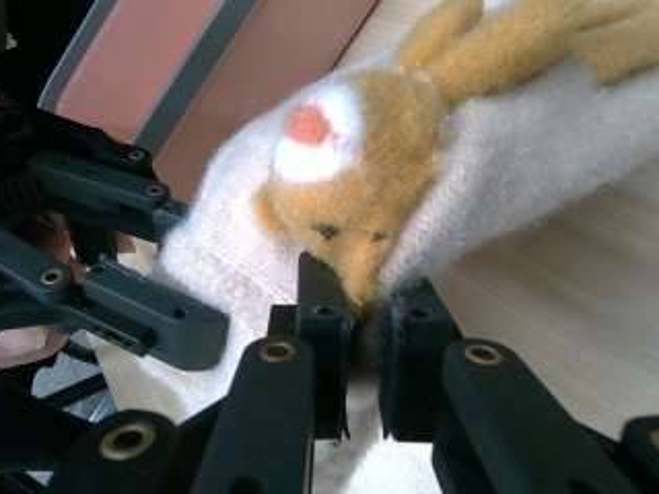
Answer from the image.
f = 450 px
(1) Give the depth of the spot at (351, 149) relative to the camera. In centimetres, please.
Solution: 7.9
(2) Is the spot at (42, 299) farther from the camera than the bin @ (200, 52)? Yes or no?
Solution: no
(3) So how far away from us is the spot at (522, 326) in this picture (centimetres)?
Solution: 18.1
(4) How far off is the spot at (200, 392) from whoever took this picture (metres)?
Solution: 0.136
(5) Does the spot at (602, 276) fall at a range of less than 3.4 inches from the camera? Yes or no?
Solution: no
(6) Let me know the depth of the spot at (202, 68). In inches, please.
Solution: 9.0
